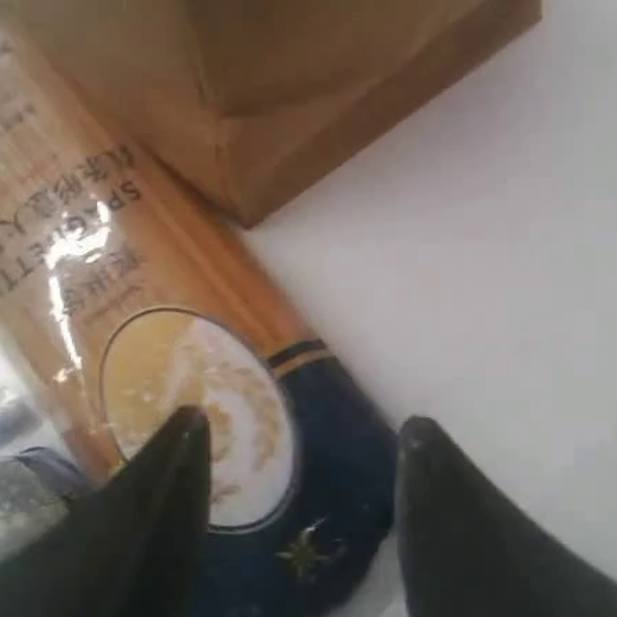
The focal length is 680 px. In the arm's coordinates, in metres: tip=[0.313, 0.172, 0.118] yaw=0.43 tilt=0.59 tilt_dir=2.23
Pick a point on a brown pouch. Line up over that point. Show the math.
Brown pouch: pixel (254, 82)
Where the gripper would land: (341, 451)
Error right in the picture: about -0.020 m
Error up in the picture: about 0.094 m
Picture right, in the arm's axes = (cos(yaw), sin(yaw)) = (cos(0.43), sin(0.43)) = (0.909, 0.417)
Picture up, in the arm's axes = (-sin(yaw), cos(yaw)) = (-0.417, 0.909)
Move = error right * picture right + error up * picture up = -0.020 * (0.909, 0.417) + 0.094 * (-0.417, 0.909) = (-0.057, 0.077) m
Target = tip + move = (0.313, 0.172) + (-0.057, 0.077) = (0.256, 0.249) m
Distance to move = sqrt((-0.057)^2 + 0.077^2) = 0.096 m
Lined up before the move (within 0.02 m)? 0.096 >= 0.02, so no
